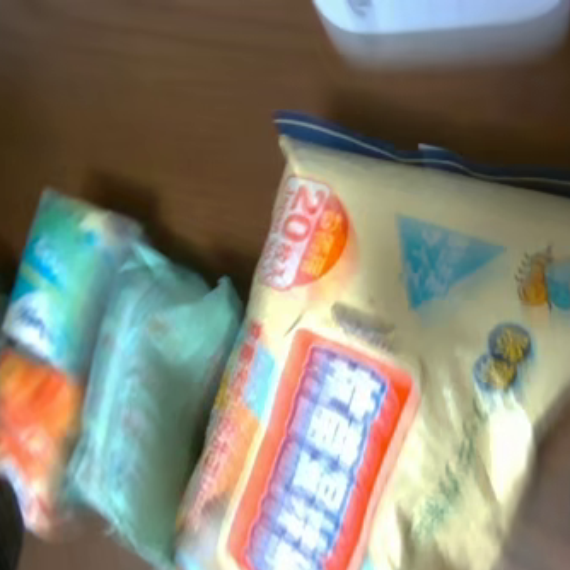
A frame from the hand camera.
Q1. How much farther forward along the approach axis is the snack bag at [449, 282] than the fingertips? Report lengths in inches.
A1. It's 2.9 inches.

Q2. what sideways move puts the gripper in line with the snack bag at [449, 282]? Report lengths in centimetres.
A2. Best guess: 4.7 centimetres right.

